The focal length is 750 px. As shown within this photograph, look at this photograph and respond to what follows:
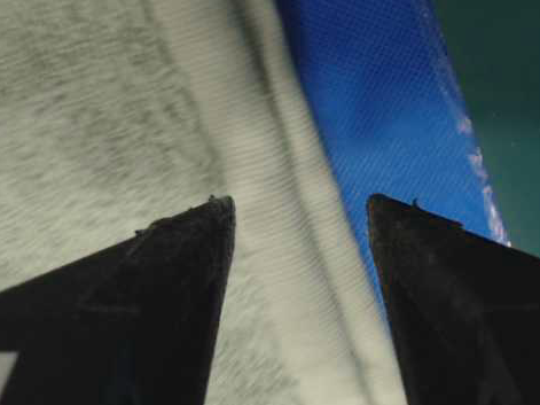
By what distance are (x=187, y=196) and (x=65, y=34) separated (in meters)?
0.049

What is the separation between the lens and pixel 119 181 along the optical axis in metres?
0.188

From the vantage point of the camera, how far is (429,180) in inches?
7.69

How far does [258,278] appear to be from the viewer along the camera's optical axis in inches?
7.74

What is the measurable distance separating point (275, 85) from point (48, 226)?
6.7 centimetres

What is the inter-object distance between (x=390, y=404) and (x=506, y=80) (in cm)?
9.7

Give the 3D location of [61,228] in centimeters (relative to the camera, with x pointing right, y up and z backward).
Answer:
(-5.3, -0.7, -19.1)

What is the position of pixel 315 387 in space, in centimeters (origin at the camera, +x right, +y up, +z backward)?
(1.3, -5.2, -21.1)

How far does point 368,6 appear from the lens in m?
0.179

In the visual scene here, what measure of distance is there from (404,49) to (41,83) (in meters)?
0.088

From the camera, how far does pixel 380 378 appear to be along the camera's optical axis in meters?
0.213

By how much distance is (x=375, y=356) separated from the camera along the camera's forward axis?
0.690 feet

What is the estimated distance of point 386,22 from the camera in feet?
0.592

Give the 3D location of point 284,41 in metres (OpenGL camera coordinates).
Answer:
(0.004, 0.039, -0.180)

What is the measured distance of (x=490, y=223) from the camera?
0.658ft

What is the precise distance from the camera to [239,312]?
0.660 ft

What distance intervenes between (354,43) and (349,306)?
0.234 ft
